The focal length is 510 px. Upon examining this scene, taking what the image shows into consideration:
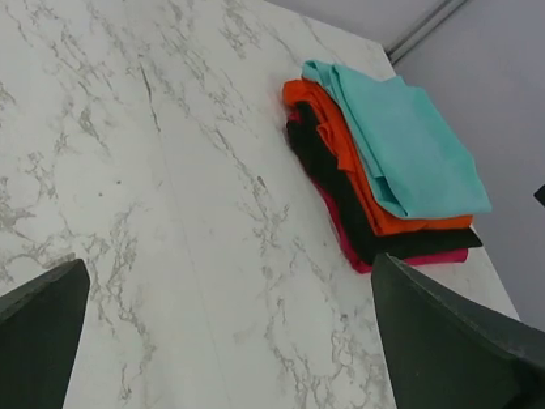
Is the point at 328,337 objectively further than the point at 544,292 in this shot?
No

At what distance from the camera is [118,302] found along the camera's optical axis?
0.372 metres

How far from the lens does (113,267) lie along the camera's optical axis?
15.13 inches

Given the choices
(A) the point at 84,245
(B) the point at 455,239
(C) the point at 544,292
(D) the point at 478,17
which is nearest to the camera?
(A) the point at 84,245

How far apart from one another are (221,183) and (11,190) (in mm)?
200

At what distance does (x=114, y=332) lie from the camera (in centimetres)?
36.0

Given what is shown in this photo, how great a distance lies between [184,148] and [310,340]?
21.8cm

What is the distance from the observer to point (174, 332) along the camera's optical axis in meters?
0.390

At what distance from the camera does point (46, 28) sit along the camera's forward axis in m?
0.462

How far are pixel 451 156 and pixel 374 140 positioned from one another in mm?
149

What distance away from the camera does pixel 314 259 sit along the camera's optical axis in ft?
1.746

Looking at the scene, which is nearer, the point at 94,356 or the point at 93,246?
the point at 94,356

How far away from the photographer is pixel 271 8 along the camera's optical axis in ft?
2.456

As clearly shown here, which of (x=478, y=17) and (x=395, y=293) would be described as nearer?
(x=395, y=293)

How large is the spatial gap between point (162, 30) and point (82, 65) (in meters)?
0.131

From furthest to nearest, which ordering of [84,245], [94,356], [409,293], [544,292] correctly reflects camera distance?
[544,292] > [84,245] > [94,356] > [409,293]

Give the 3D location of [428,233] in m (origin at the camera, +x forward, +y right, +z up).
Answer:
(0.608, 0.179, -0.033)

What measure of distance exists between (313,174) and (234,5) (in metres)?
0.273

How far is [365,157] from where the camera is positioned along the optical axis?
0.554 m

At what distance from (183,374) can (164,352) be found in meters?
0.022

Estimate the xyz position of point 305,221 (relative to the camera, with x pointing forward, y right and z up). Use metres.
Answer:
(0.553, 0.034, -0.018)

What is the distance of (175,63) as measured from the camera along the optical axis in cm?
55.2

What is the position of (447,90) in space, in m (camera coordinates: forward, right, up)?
(0.902, 0.299, 0.195)
